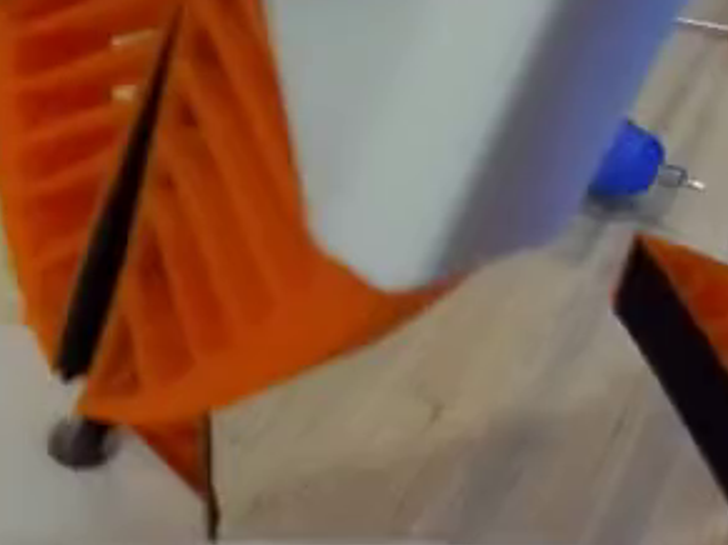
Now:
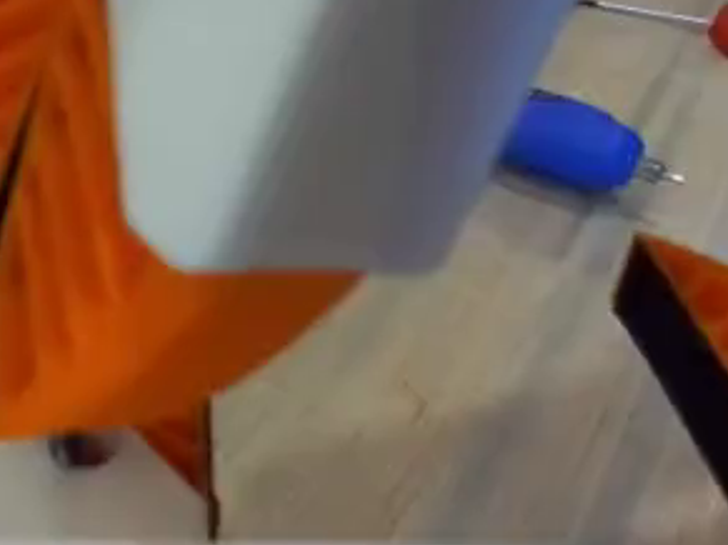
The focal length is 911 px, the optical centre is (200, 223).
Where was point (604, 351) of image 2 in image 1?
[621, 353]
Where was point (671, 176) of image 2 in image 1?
[692, 182]
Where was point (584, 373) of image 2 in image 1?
[603, 376]
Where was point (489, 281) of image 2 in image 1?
[506, 284]
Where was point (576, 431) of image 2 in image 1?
[592, 436]
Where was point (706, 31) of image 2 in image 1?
out of view
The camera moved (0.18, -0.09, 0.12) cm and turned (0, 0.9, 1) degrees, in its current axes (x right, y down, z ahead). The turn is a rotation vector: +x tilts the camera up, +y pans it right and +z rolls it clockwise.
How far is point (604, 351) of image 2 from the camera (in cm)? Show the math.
Match in image 1: (621, 353)
Lens distortion: small
With the camera's turn undone = (621, 353) rotated by (0, -0.9, -1) degrees = (606, 345)
Parallax in y = 345 − 351 = -6 px, too small to triangulate
Depth ≈ 40.9 cm
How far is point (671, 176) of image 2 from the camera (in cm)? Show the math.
Match in image 1: (692, 182)
Lens distortion: small
With the camera's turn undone = (692, 182) rotated by (0, -0.9, -1) degrees = (673, 174)
Parallax in x = 673 − 671 = 2 px, too small to triangulate
Depth ≈ 52.7 cm
